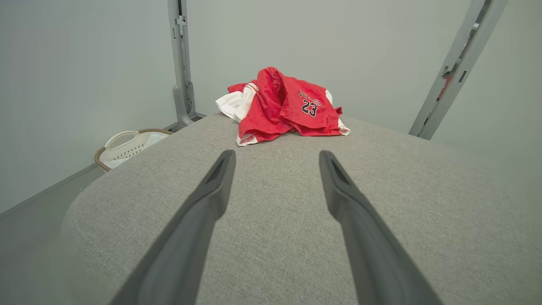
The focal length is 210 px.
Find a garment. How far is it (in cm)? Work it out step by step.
Location: (290, 106)
Opposite edges: (278, 70), (285, 132)
Apparent span = √((285 − 278)² + (132 − 70)²) = 62 px
True span ≈ 11.9 cm
Depth = focal length × true span ÷ apparent span = 210 × 11.9 ÷ 62 = 40.3 cm
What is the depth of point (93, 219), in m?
0.224
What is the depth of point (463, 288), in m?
0.186
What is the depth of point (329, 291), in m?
0.183
